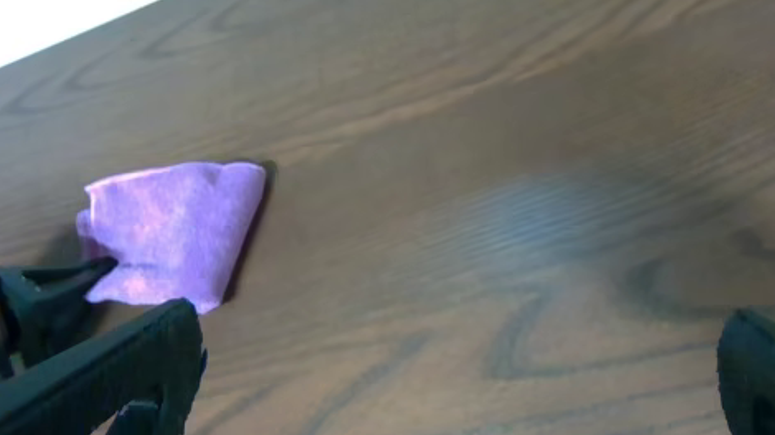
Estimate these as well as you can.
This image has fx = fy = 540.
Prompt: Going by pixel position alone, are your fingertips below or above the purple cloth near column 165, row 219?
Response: below

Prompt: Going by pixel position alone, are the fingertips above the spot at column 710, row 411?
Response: yes

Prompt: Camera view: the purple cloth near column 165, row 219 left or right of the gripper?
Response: left

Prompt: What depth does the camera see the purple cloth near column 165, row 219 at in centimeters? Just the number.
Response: 42.2

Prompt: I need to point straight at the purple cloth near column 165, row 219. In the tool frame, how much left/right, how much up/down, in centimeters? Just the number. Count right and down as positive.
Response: -23.2, 15.4

